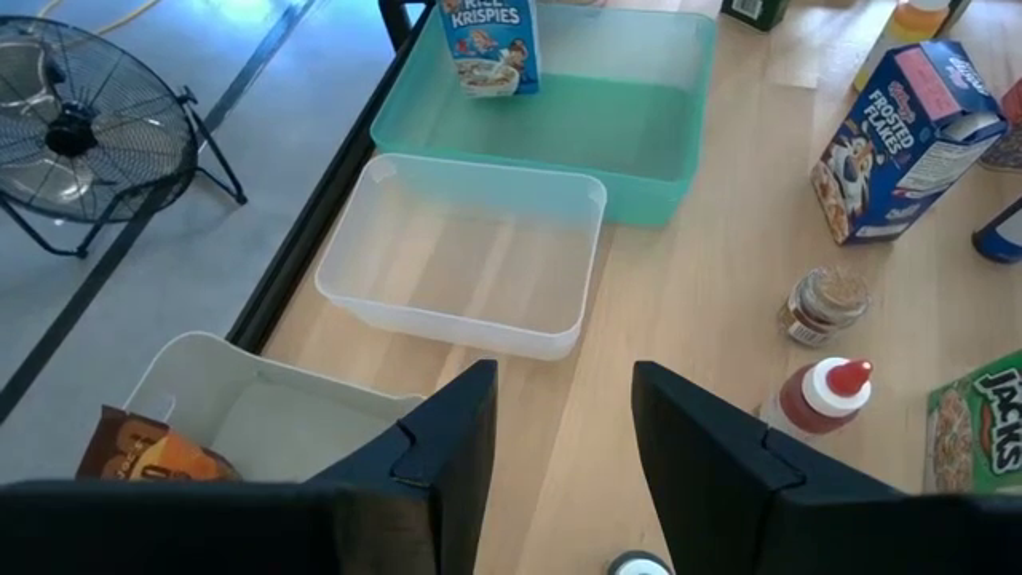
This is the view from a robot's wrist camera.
Does the spice jar at (824,305) span less than 5cm in width? Write 1 for yes and 0 for no. -> 1
Toward the small bottle at (821,398), how far does the spice jar at (824,305) need to go in each camera direction: left/right, up/down, forward/back? -> left: 4.1cm, down: 4.5cm, back: 6.5cm
